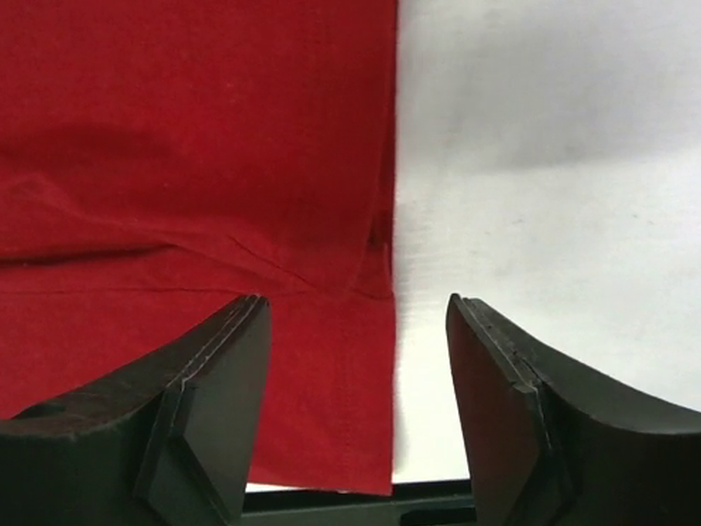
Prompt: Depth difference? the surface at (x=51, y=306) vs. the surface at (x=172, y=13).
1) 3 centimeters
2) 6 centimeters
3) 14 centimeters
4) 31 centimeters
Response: 2

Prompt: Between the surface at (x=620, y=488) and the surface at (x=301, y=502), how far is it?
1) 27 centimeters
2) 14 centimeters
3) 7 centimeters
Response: 1

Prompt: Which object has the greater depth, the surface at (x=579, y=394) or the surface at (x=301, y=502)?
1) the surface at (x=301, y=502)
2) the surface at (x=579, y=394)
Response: 1

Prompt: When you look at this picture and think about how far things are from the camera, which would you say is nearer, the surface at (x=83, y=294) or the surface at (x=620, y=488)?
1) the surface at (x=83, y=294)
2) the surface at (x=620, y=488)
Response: 2

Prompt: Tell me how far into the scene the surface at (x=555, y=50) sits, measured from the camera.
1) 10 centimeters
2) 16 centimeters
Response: 2

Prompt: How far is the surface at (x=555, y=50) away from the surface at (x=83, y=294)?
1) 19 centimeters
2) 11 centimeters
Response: 1

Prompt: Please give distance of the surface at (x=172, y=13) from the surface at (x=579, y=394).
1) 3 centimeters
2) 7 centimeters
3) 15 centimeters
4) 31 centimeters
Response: 3

